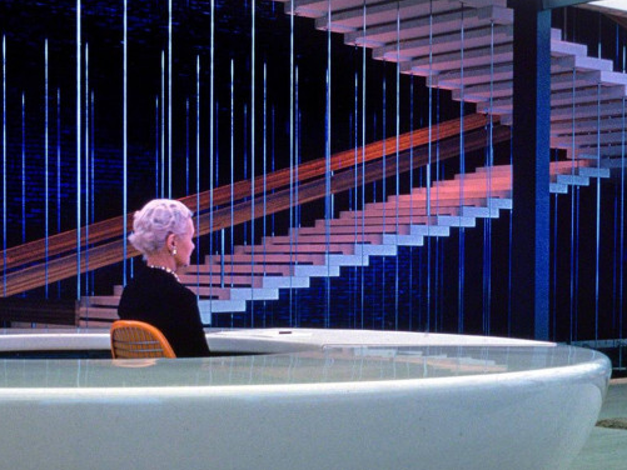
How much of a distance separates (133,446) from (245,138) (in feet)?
30.3

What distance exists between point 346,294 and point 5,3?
4.38 meters

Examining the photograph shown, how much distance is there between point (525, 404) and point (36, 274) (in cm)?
848

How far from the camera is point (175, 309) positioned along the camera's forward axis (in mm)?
3980

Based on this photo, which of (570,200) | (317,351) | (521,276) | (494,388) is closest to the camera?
(494,388)

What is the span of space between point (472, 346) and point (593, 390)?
0.56 metres

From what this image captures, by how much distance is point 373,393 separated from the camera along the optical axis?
2.51 meters

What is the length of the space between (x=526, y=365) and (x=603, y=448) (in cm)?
440

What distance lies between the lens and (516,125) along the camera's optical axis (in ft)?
36.6

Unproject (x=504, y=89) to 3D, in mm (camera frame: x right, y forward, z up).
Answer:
(1932, 12433, 1467)

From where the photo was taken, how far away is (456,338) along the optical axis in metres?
4.04

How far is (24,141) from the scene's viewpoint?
10822 millimetres

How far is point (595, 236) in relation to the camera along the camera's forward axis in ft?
45.2

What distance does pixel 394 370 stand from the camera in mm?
2802

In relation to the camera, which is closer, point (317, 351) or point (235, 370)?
point (235, 370)

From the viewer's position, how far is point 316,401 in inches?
96.5

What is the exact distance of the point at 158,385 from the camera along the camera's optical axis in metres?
2.45

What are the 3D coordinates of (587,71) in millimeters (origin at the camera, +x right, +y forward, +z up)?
(2676, 12021, 1592)

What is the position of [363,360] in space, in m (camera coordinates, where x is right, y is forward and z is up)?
(0.13, 3.07, -0.31)

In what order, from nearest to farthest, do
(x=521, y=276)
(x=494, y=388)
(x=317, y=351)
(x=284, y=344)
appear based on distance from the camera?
1. (x=494, y=388)
2. (x=317, y=351)
3. (x=284, y=344)
4. (x=521, y=276)

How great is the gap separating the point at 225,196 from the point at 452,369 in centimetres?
873

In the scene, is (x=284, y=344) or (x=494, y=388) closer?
(x=494, y=388)

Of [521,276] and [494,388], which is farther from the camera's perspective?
[521,276]
